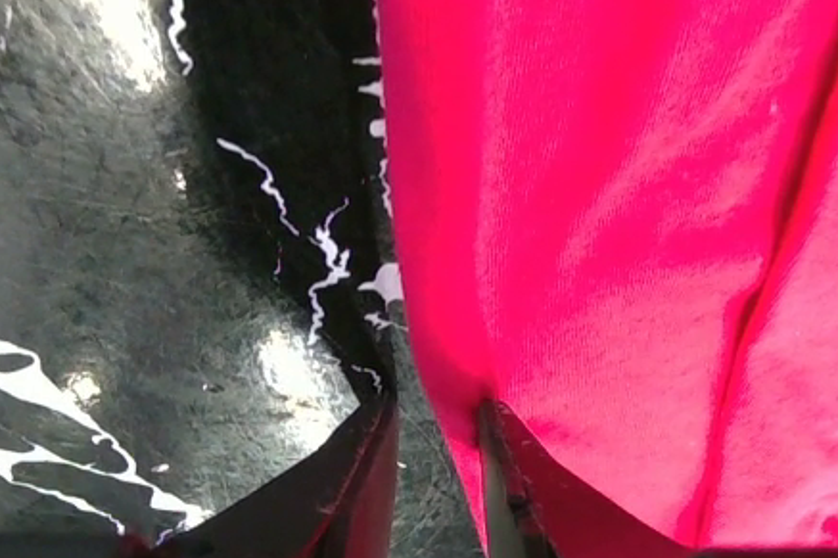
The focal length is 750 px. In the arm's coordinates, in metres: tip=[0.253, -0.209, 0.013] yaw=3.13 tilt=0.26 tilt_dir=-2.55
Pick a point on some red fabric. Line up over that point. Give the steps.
Red fabric: pixel (720, 104)
Spot straight below the gripper: (433, 416)
Error right in the image ~ 0.043 m
Error up in the image ~ 0.065 m
Image right, in the arm's axes = (cos(yaw), sin(yaw)) = (cos(3.13), sin(3.13)) = (-1.000, 0.012)
Image up, in the arm's axes = (-sin(yaw), cos(yaw)) = (-0.012, -1.000)
Move = error right * image right + error up * image up = 0.043 * (-1.000, 0.012) + 0.065 * (-0.012, -1.000) = (-0.044, -0.064) m
New position = tip + move = (0.253, -0.209) + (-0.044, -0.064) = (0.209, -0.273) m
Length of the move = sqrt((-0.044)**2 + (-0.064)**2) = 0.078 m
Lined up to begin with (within 0.02 m)? 0.078 >= 0.02, so no
